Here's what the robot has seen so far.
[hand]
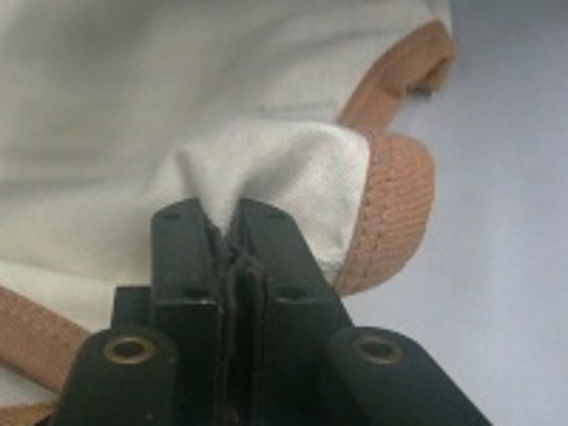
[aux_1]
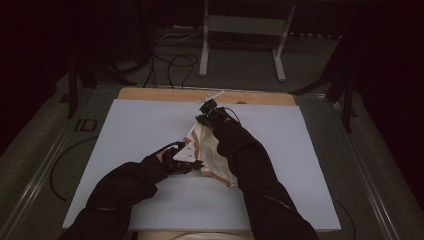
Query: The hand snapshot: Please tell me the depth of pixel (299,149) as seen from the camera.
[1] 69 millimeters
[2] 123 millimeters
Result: [2] 123 millimeters
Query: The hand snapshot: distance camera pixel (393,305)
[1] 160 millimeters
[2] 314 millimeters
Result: [1] 160 millimeters
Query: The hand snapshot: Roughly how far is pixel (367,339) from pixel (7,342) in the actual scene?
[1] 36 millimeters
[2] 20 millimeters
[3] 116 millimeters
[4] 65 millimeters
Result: [4] 65 millimeters
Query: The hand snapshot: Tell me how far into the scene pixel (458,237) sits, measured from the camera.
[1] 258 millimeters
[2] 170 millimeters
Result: [2] 170 millimeters
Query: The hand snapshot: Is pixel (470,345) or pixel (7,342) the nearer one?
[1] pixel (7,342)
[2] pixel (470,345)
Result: [1] pixel (7,342)
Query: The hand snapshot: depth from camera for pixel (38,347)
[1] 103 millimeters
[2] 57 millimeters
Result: [1] 103 millimeters
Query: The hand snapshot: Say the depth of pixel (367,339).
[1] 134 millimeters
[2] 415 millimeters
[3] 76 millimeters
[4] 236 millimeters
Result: [3] 76 millimeters
